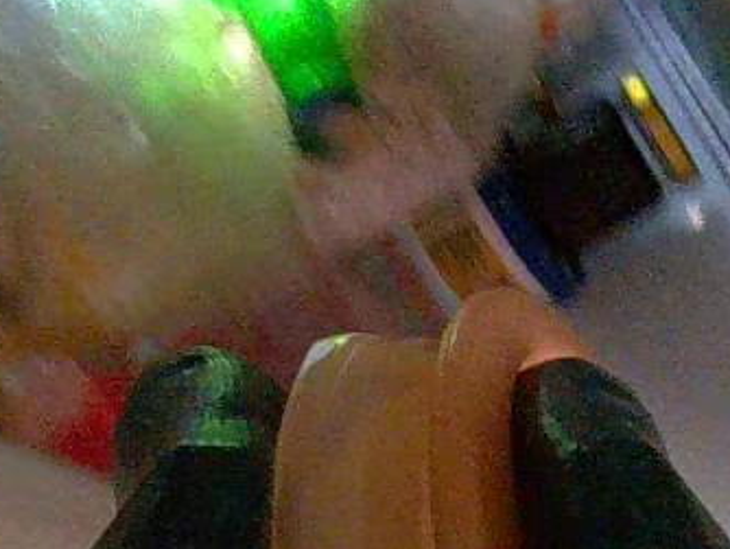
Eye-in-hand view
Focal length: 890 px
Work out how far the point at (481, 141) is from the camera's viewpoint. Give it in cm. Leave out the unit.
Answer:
38.9
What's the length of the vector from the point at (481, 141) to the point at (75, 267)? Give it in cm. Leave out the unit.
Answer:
18.0
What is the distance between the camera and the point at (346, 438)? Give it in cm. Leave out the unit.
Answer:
8.2
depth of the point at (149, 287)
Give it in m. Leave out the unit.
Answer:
0.317
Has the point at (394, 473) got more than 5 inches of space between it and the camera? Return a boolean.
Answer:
False
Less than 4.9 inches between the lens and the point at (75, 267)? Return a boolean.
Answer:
False
